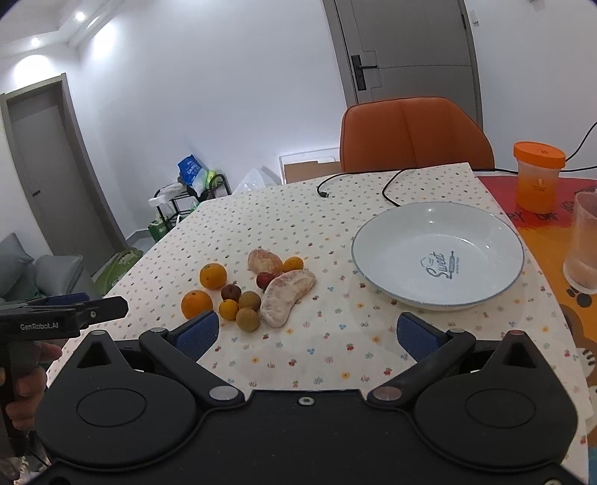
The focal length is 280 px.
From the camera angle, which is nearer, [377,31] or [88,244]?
[377,31]

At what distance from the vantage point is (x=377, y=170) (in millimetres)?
689

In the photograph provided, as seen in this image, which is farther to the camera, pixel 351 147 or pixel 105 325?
pixel 351 147

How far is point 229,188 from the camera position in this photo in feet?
6.902

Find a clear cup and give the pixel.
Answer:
(584, 243)

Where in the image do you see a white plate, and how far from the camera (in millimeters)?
[438, 224], 362 millimeters

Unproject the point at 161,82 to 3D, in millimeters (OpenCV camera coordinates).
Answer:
(-1135, -1275, 1675)

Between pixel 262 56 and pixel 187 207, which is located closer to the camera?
pixel 262 56

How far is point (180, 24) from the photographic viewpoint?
4.558 feet

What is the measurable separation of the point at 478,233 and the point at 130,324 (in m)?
0.512

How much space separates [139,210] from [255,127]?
1.541 meters

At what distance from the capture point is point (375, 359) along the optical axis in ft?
0.769

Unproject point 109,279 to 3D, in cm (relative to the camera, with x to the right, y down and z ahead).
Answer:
(-181.0, 30.3, 207.4)

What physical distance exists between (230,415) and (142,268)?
0.535 metres

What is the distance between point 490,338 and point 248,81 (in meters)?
1.927

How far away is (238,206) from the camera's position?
0.639 m

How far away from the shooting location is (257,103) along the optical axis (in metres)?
1.699

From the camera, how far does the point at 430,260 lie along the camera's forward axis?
32.2 cm

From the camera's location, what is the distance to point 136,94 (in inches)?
68.59

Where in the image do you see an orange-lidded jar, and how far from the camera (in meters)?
(537, 175), 0.323 meters
